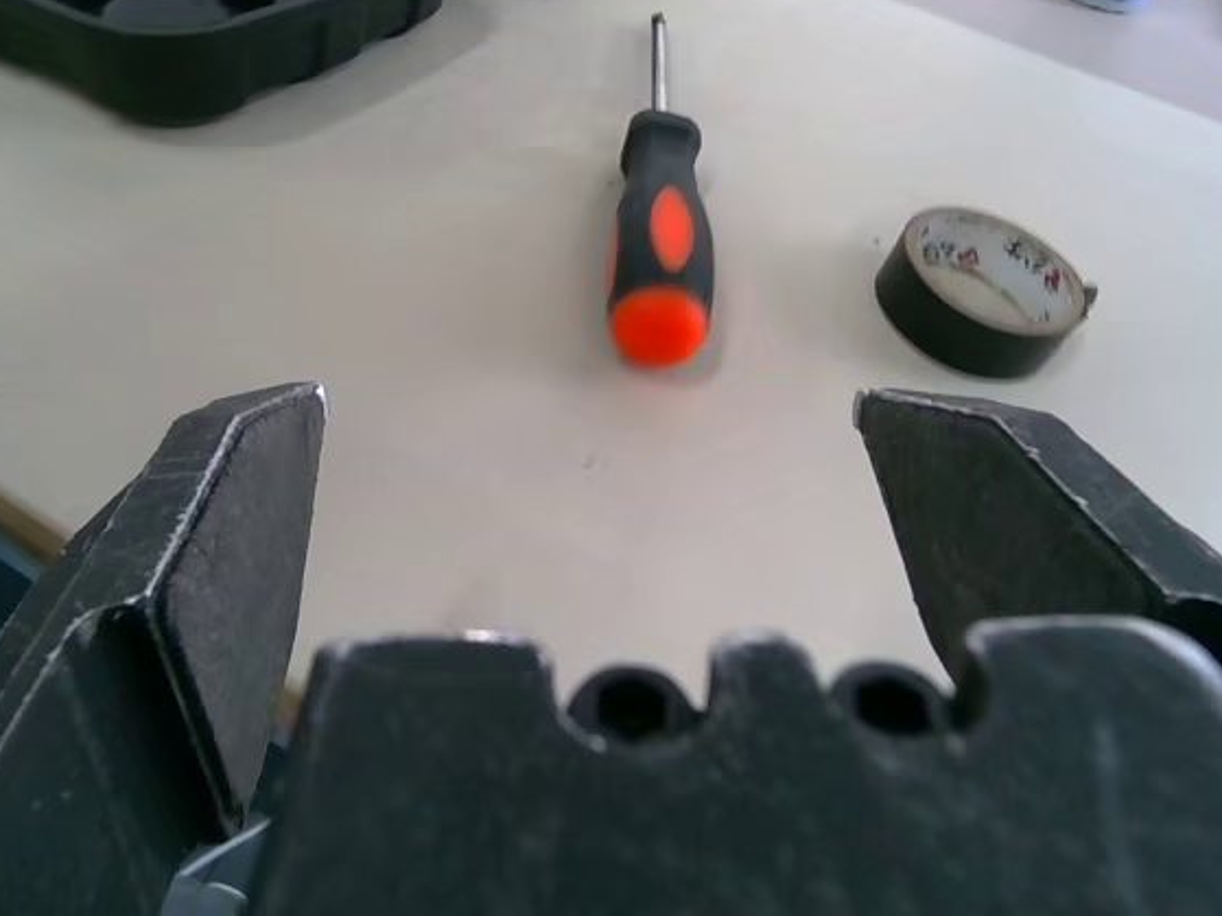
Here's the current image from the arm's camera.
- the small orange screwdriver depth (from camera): 20.2 centimeters.
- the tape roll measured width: 4.8 centimeters.
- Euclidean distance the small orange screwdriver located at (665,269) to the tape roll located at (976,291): 9.9 centimeters.
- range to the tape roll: 23.9 centimeters.
